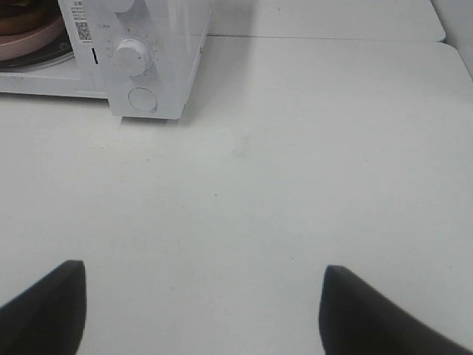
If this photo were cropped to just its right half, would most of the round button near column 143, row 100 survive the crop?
no
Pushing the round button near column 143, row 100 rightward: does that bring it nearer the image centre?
yes
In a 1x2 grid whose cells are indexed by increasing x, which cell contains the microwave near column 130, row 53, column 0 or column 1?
column 0
